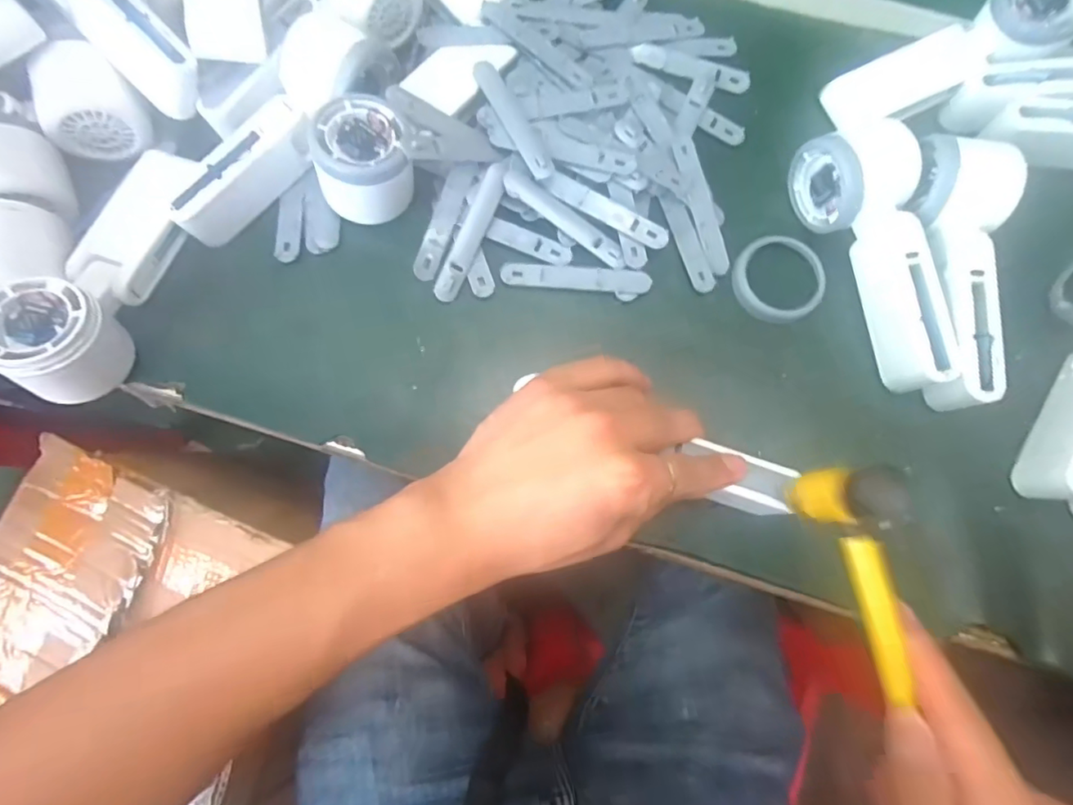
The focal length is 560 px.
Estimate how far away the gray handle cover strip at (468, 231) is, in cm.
36.3
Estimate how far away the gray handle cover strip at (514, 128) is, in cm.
36.3
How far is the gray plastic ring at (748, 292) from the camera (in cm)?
36.9
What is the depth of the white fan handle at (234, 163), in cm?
35.6
